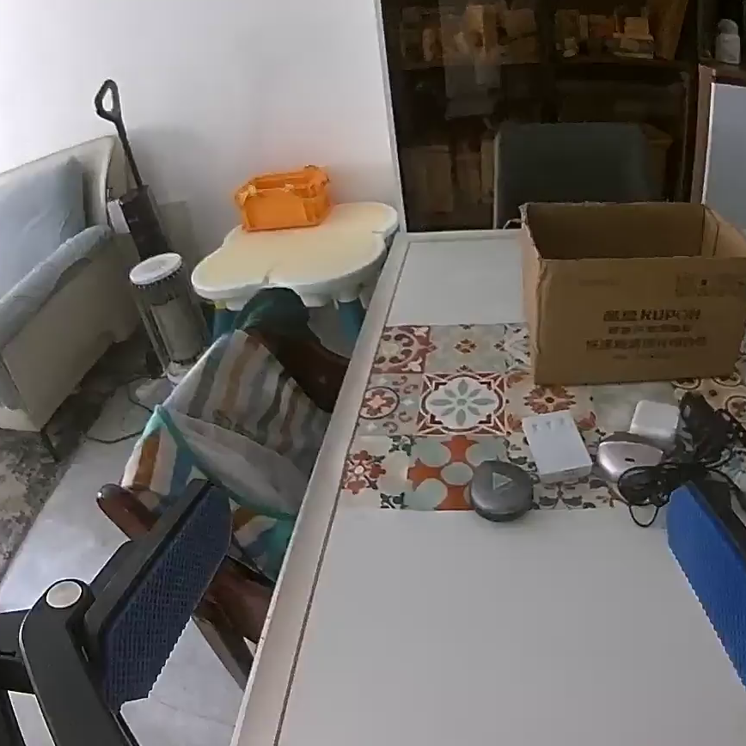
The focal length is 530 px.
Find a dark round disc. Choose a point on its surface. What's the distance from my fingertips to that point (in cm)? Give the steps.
Where the fingertips would meet: pixel (448, 471), depth ≈ 13.1 cm
Dark round disc: pixel (498, 490), depth ≈ 41.5 cm
Forward = object depth − fingertip depth = 41.5 − 13.1 = 28.4 cm
Right of the fingertips ≈ 4.0 cm
Down from the fingertips ≈ 9.2 cm
Straight-line distance = √(forward² + right² + down²) = √(28.4² + 4.0² + 9.2²) = 30.1 cm
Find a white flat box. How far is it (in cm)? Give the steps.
Position in the image: (557, 448)
Edge pixels: (532, 456), (583, 439)
Size in the image = √((583 − 532)² + (456 − 439)²) = 54 px
Actual size ≈ 5.0 cm
Depth = focal length × actual size ÷ size in the image = 530 × 5.0 ÷ 54 = 49.1 cm
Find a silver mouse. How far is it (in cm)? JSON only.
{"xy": [626, 455], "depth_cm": 43.0}
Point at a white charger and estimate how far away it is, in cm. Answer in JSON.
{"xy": [654, 418], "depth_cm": 45.9}
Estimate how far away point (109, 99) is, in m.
1.460
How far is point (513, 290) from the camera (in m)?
0.733
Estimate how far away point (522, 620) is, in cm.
34.3
